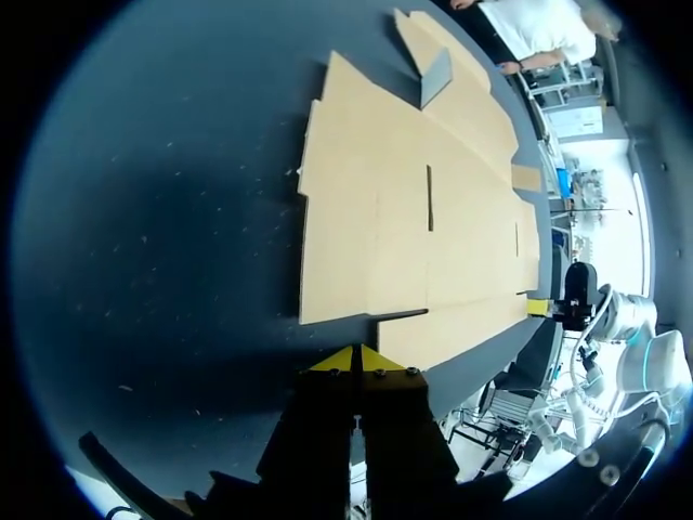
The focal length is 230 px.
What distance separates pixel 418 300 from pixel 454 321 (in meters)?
0.048

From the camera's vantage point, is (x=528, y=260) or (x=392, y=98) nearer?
(x=392, y=98)

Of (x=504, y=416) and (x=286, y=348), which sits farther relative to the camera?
(x=504, y=416)

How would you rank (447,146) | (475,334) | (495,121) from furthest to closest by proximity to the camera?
(495,121) > (475,334) > (447,146)

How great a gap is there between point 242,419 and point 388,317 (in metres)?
0.089

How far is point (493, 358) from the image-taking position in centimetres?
21.2

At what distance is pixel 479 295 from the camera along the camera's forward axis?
0.178 metres

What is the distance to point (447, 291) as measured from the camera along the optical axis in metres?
0.149

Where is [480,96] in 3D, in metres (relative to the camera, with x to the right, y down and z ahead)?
(0.170, -0.233, 0.211)

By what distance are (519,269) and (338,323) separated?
0.897 ft

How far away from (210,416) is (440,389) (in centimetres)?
15.6

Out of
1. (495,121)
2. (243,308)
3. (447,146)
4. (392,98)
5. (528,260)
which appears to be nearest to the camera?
(243,308)

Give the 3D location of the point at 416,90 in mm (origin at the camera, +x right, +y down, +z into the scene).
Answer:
(47, -137, 133)

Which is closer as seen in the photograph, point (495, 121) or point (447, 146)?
point (447, 146)

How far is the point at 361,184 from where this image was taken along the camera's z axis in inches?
4.10

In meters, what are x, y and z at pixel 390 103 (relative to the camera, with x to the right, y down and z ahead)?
(0.022, -0.103, 0.116)

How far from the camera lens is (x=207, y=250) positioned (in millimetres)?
70

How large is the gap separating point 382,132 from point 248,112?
0.240 ft

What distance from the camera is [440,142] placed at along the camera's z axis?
0.474ft

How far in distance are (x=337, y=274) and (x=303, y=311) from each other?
0.85 inches

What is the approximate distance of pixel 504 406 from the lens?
1274 mm

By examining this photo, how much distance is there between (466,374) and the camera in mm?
175

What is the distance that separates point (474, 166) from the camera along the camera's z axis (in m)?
0.176
